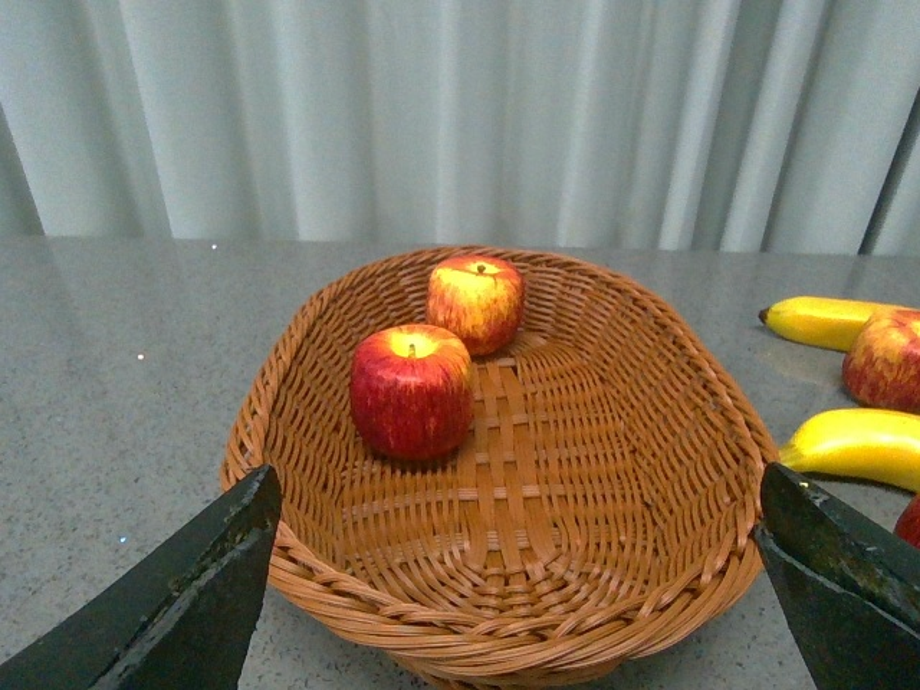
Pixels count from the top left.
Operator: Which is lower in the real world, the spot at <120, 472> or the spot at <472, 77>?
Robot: spot at <120, 472>
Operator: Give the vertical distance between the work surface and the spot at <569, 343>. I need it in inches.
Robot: 0.7
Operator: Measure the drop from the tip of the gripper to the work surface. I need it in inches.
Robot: 6.0
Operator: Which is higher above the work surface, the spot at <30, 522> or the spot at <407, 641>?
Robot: spot at <407, 641>
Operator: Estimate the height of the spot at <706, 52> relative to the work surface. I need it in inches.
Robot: 8.1
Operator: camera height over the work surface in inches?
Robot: 8.7
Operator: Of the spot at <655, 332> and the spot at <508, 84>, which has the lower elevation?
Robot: spot at <655, 332>
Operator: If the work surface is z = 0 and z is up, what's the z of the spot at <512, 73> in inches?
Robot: 7.1
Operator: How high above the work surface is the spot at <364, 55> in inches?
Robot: 7.6
